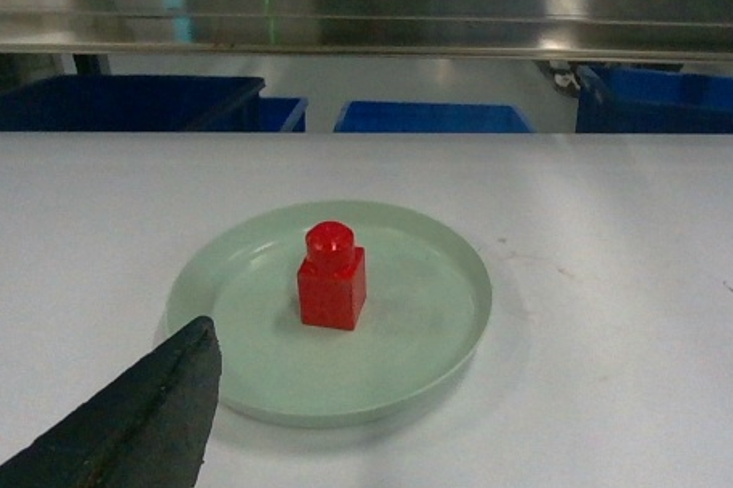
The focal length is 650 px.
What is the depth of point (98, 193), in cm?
48.4
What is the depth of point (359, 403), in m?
0.32
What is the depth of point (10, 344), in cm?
34.8
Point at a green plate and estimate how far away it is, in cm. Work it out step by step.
Location: (293, 374)
Edges: (166, 313), (489, 313)
Size in the image = 489 − 166 = 323 px
Actual size ≈ 17.7 cm
Distance from the camera = focal length × actual size ÷ size in the image = 650 × 17.7 ÷ 323 = 35.6 cm
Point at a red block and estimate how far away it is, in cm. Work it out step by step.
Location: (331, 272)
Edges: (331, 222), (331, 326)
Size in the image = 326 − 222 = 104 px
Actual size ≈ 5.9 cm
Distance from the camera = focal length × actual size ÷ size in the image = 650 × 5.9 ÷ 104 = 36.9 cm
